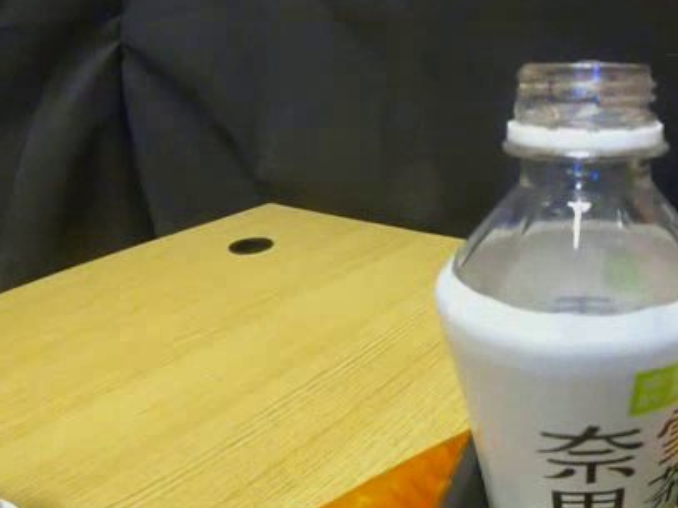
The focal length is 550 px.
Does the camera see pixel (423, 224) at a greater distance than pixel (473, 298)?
yes
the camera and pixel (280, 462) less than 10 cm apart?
no
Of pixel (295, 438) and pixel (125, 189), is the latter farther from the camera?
yes
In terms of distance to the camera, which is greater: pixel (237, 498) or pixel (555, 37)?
Looks like pixel (555, 37).
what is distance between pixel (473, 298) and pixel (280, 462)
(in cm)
roughly 23.2 cm
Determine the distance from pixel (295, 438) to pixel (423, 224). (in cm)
Around 35.0 cm, point to point.
